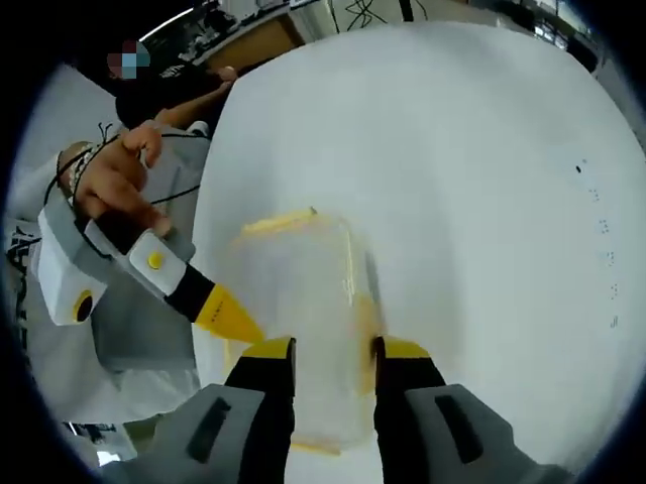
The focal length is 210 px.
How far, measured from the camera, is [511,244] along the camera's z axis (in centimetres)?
14.9

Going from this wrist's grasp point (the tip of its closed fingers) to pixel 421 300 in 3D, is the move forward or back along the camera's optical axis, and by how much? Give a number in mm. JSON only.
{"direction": "forward", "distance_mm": 43}

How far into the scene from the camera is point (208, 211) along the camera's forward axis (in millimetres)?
301

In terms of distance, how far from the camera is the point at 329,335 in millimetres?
193

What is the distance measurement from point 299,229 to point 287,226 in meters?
0.016

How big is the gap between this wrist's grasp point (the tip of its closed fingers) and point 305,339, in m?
0.090

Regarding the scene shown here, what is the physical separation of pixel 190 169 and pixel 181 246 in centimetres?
33.4

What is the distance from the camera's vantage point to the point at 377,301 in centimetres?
18.5

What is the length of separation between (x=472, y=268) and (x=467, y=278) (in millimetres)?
10

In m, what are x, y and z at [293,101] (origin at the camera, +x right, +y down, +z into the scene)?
(-0.063, -0.243, 0.296)

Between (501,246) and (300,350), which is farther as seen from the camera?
(300,350)

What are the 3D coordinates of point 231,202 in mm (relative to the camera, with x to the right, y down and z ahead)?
(-144, -63, 283)

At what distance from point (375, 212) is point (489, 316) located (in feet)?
0.489

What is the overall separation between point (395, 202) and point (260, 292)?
17.5 cm

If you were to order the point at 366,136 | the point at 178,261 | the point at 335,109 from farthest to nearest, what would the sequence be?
the point at 335,109
the point at 366,136
the point at 178,261

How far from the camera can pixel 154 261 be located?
3.05 inches

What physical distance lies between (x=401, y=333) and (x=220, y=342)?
226mm

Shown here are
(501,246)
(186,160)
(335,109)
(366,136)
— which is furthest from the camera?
(186,160)

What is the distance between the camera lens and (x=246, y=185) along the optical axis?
28.0 cm

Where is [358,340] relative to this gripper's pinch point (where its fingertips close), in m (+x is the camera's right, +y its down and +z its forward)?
(0.015, 0.032, 0.054)

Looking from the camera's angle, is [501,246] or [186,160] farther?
[186,160]

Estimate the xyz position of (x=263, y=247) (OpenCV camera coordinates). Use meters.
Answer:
(-0.078, 0.003, 0.242)

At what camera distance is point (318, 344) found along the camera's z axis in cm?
19.4

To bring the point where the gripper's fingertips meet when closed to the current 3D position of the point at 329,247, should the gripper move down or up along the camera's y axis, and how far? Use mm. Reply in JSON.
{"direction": "up", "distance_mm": 53}

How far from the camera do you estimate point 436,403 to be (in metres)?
0.054

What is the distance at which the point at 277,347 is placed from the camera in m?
0.094
